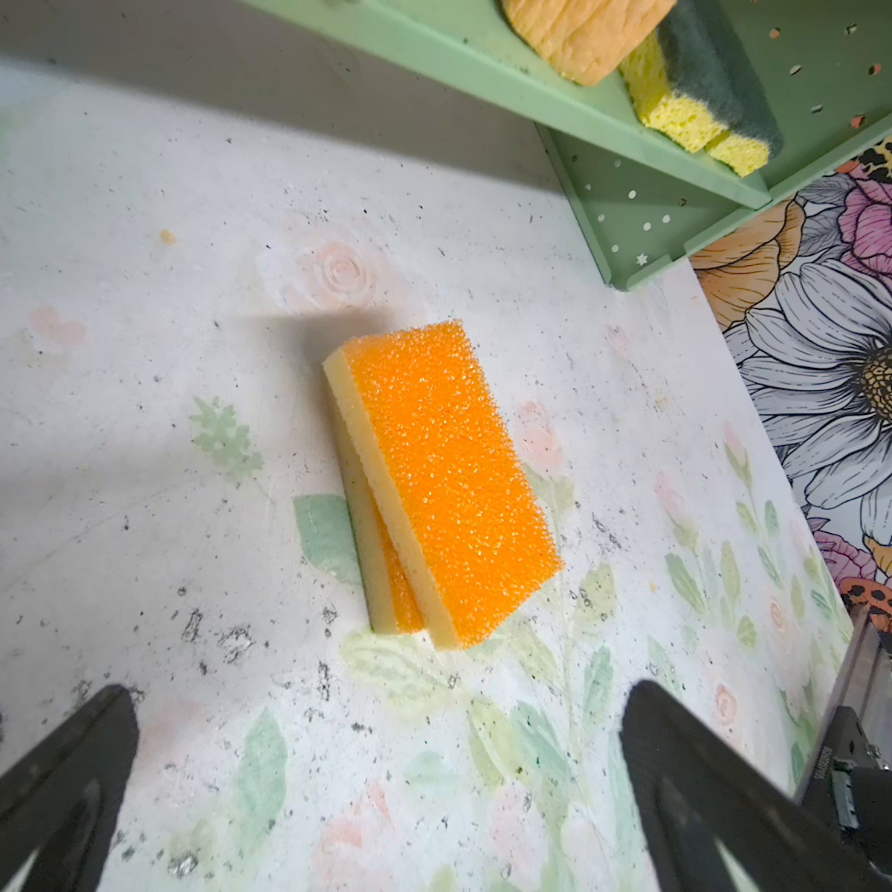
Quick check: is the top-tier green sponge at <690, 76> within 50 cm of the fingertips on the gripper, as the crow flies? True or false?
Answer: True
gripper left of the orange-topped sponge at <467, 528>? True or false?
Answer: True
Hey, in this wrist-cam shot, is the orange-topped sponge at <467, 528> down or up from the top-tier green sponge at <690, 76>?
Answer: Down
